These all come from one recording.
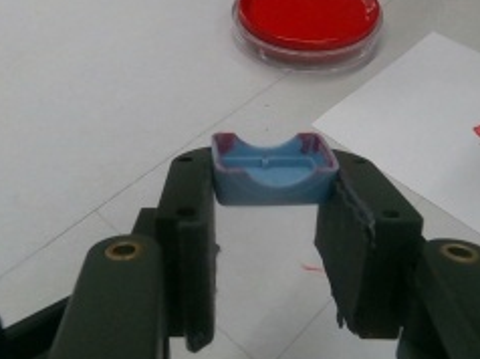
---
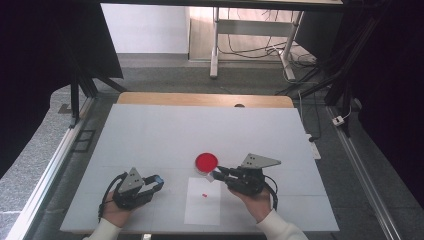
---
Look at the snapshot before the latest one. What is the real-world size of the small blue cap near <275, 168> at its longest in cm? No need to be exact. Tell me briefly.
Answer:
Probably 2 centimetres.
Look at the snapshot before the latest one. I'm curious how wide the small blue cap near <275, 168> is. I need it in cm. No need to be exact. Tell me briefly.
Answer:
Roughly 1 centimetre.
